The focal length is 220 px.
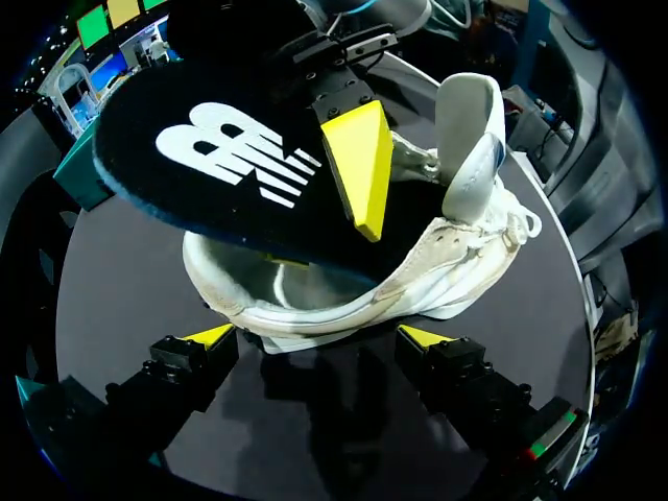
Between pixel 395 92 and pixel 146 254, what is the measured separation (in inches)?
20.83

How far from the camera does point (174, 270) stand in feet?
0.67

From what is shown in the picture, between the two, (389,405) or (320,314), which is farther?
(389,405)

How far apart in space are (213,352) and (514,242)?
21.0 centimetres

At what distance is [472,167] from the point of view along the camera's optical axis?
60 mm

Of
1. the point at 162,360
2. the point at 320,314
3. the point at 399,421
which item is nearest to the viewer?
the point at 162,360

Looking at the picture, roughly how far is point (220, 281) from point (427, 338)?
9.6 cm

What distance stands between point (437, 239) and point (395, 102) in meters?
0.39

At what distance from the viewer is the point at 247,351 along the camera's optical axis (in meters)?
0.17

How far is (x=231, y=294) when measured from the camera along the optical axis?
0.289 ft

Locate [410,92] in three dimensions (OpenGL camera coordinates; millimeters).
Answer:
(186, 348, -371)

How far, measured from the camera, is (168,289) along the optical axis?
0.19 meters

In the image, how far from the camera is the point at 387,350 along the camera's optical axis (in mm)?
164

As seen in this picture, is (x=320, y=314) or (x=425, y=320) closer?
(x=320, y=314)

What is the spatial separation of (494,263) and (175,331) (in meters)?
0.29

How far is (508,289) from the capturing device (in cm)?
17.8

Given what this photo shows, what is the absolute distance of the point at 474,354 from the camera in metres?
0.06

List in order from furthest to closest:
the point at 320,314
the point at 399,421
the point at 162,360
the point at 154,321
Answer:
the point at 154,321 > the point at 399,421 > the point at 320,314 > the point at 162,360

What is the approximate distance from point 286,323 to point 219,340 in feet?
0.11

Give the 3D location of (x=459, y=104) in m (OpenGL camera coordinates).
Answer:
(0.065, 0.071, -0.076)

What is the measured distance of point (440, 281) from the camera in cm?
11.4

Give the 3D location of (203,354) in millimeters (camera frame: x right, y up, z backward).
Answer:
(-48, -40, -69)

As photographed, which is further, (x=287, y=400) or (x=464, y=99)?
(x=287, y=400)
